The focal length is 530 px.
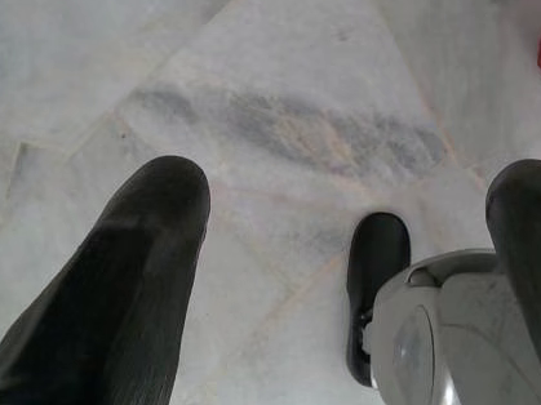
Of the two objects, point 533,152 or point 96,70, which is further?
point 96,70

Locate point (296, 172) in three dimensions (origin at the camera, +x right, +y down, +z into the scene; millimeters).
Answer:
(33, -38, 633)

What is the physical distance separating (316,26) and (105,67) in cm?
27.3

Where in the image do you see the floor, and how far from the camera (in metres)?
(92, 16), 0.668 metres

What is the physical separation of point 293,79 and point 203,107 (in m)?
0.118

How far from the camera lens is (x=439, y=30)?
0.611 metres

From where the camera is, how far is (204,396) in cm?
64.6

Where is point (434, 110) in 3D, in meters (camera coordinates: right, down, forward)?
(0.200, -0.113, 0.612)

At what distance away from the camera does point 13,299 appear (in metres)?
0.681

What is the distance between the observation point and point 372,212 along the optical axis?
619mm

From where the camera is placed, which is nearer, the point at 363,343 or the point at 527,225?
the point at 527,225

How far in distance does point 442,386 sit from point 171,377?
175mm

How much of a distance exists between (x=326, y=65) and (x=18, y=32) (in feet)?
1.314

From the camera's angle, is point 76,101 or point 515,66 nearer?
point 515,66

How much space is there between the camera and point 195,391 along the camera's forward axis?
64.7cm

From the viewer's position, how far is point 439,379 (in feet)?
0.768

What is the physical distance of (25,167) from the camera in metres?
0.679

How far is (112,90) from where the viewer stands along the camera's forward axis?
66.3cm
